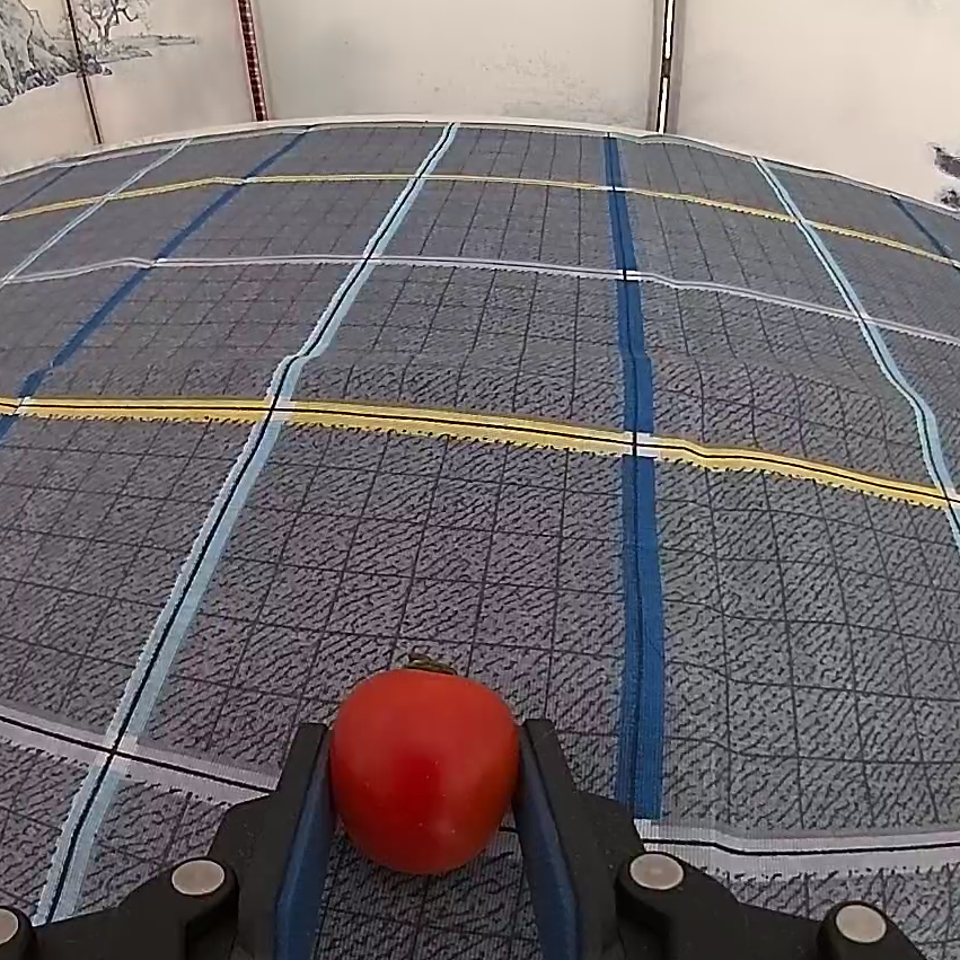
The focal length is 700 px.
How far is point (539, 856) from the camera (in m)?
0.091
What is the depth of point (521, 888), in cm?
11.3
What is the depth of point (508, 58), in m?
0.632
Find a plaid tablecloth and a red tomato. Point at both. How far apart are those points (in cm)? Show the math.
Plaid tablecloth: pixel (542, 500), depth ~ 17.2 cm
Red tomato: pixel (425, 785), depth ~ 10.1 cm
Offset across the image ~ 5.8 cm
Depth offset = 17.2 - 10.1 = 7.1 cm
Straight-line distance = sqrt(offset across the image**2 + depth offset**2) = sqrt(5.8**2 + 7.1**2) = 9.2 cm
